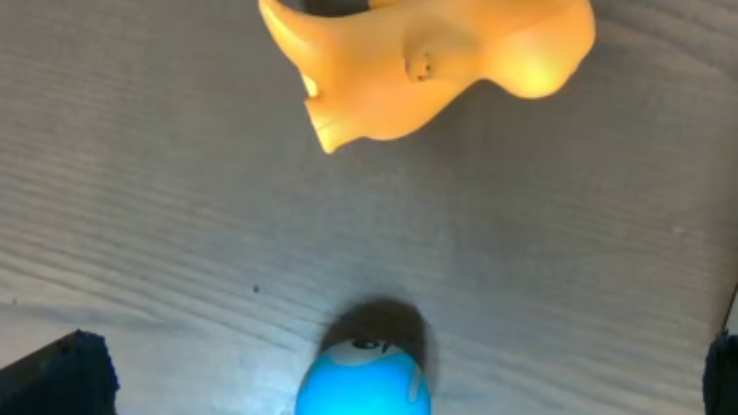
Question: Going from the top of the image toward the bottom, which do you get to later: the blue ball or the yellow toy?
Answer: The blue ball

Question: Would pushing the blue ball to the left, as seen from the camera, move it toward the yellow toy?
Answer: No

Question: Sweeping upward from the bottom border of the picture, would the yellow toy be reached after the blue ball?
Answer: Yes

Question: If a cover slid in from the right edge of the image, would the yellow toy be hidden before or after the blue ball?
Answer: Before

